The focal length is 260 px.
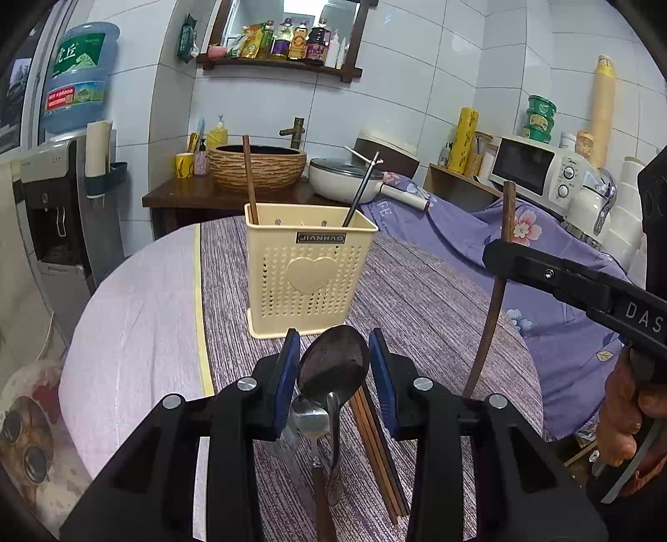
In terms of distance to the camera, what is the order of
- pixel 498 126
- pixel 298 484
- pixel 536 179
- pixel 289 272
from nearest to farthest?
1. pixel 298 484
2. pixel 289 272
3. pixel 536 179
4. pixel 498 126

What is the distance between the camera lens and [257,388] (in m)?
0.077

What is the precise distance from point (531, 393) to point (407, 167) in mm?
1003

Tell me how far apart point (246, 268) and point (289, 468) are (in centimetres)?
33.7

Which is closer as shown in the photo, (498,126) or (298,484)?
(298,484)

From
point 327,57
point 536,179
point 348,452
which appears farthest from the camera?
point 327,57

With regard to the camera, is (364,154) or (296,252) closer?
(296,252)

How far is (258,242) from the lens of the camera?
240mm

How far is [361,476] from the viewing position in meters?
0.180

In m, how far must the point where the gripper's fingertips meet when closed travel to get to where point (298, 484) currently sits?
0.161

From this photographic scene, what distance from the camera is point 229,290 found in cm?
37.7

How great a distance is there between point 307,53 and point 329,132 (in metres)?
0.420

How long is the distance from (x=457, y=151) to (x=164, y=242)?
4.258ft

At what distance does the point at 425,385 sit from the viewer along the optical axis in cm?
7.6

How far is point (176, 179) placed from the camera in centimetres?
89.2

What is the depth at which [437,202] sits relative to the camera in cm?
89.1

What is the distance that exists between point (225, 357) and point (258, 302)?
0.080 m

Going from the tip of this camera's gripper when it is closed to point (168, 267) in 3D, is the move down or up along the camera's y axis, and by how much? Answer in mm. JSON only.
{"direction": "up", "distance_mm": 38}

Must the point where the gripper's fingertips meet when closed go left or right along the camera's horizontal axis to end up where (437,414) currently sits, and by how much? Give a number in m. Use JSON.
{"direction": "right", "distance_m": 0.031}

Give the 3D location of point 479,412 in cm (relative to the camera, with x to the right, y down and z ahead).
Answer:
(4.7, 4.6, 6.3)

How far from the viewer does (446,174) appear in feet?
4.188

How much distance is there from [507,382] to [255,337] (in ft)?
1.225

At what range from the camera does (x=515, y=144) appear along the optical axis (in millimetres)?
789

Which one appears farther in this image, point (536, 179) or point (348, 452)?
point (536, 179)

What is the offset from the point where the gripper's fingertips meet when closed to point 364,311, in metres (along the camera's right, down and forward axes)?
(0.048, 0.031, 0.270)

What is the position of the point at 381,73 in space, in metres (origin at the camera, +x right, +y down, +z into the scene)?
(0.237, -0.969, 0.984)

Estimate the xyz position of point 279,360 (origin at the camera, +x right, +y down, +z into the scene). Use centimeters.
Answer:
(-2.1, 3.6, 9.5)
